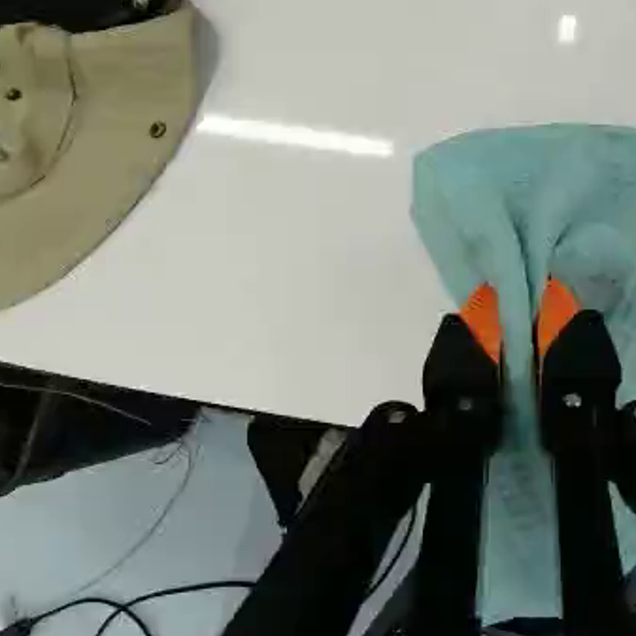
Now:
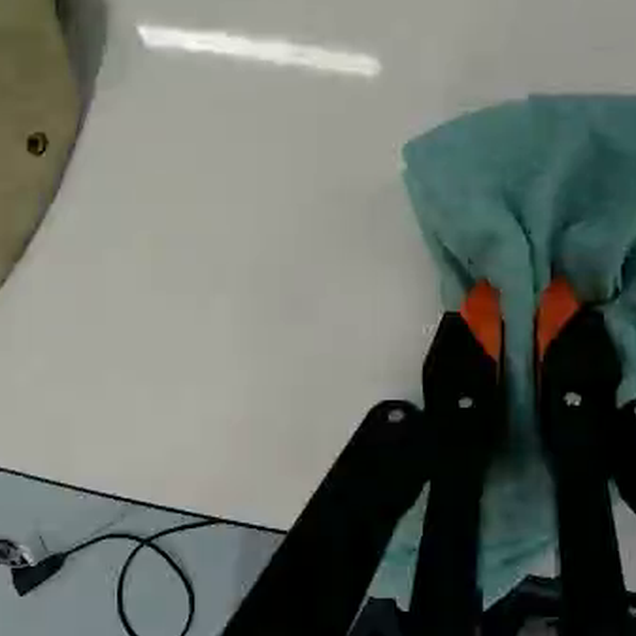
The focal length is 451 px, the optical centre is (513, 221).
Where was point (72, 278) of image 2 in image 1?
[172, 227]
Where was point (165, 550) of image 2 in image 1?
[141, 617]
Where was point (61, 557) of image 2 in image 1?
[31, 622]
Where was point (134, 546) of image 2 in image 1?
[110, 612]
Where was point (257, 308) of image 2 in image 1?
[319, 247]
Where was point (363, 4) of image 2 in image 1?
[412, 37]
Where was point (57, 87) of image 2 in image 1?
[179, 89]
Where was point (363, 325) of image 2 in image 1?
[401, 258]
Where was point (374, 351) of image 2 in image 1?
[409, 278]
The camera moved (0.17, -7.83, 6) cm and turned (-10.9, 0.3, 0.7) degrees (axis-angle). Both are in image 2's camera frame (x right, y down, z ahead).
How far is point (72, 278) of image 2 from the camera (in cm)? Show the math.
Match in image 1: (172, 227)
Lens distortion: too large to triangulate
Estimated depth ~ 22.9 cm
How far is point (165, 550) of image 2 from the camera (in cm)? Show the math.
Match in image 1: (141, 617)
Lens distortion: too large to triangulate
Estimated depth ~ 97.3 cm
